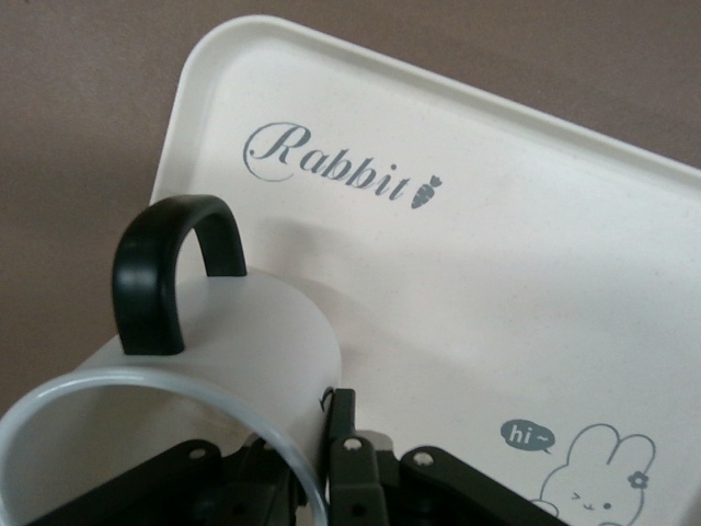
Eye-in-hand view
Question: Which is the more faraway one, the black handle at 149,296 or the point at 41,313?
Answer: point at 41,313

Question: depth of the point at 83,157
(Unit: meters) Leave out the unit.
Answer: 0.191

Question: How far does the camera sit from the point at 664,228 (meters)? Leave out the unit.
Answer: 0.185

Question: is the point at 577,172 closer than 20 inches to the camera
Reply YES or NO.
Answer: YES

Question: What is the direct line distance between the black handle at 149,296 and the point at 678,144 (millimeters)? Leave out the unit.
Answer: 215

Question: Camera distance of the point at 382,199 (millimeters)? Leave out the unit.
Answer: 185

